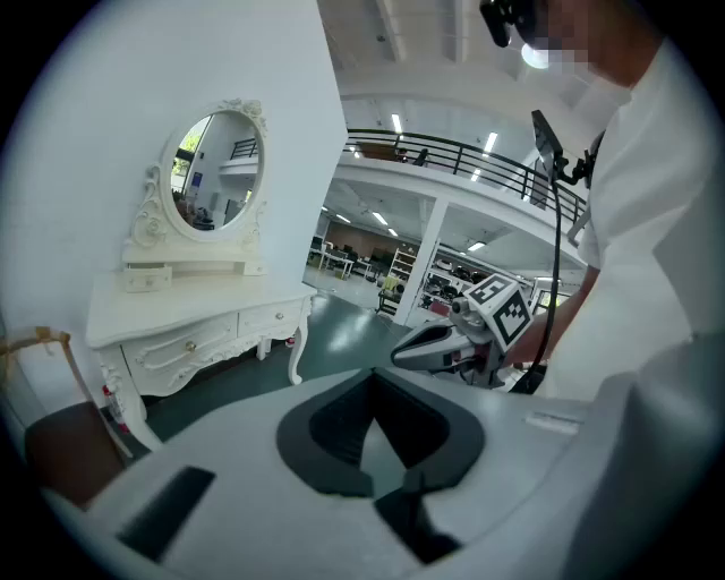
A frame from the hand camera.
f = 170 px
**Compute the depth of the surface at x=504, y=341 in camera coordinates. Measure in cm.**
17.1cm

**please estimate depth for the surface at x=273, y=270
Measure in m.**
1.155m

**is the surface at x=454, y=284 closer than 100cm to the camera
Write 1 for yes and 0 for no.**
0

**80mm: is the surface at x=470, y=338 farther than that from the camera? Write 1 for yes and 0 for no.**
1

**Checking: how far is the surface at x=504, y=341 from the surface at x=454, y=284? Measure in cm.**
319.2cm

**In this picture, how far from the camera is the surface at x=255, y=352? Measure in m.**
1.227m

